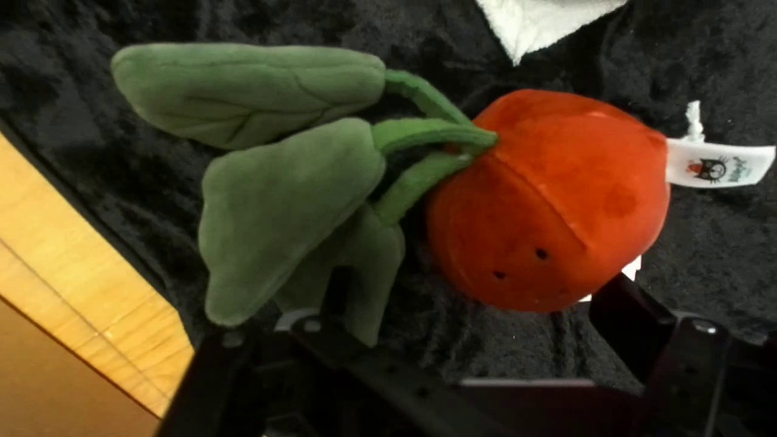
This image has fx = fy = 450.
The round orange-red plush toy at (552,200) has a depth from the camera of 13.0 cm.
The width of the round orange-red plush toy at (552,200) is 5.6 cm.
